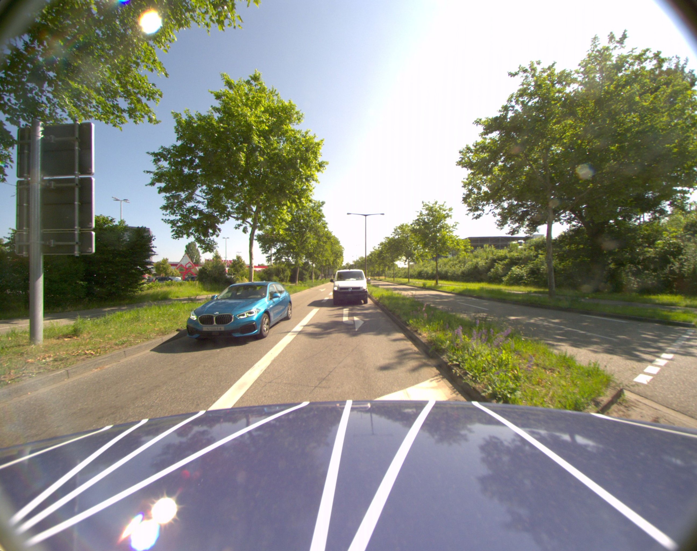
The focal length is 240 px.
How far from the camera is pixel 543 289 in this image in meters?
27.3

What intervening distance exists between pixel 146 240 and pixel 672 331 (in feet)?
79.3

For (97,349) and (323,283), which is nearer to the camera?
(97,349)

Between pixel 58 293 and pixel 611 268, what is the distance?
127 ft

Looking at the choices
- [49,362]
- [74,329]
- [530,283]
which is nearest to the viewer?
[49,362]

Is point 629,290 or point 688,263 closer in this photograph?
point 688,263

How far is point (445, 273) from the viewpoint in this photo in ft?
185

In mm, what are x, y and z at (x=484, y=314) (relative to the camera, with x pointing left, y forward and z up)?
(-6217, 11285, -1691)

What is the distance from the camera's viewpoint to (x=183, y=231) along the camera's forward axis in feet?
46.9

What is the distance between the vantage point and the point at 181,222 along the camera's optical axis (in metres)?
13.4

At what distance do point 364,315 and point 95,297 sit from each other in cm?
1493

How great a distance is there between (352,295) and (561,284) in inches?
997

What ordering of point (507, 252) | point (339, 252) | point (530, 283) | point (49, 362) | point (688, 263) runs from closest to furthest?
point (49, 362)
point (688, 263)
point (530, 283)
point (507, 252)
point (339, 252)

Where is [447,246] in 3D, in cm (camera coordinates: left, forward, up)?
(-1190, 2985, 388)

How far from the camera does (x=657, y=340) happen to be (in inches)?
277

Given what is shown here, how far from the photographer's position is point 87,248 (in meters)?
5.34

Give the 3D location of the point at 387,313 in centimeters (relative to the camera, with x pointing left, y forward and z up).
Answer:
(-150, 972, -140)

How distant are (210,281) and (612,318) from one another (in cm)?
3050

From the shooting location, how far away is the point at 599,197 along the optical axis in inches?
567

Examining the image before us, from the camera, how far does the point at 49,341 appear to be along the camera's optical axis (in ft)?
19.8

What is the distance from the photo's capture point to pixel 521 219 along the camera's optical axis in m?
21.7

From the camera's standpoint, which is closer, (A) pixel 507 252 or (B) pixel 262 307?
(B) pixel 262 307

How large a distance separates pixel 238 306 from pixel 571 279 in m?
32.3
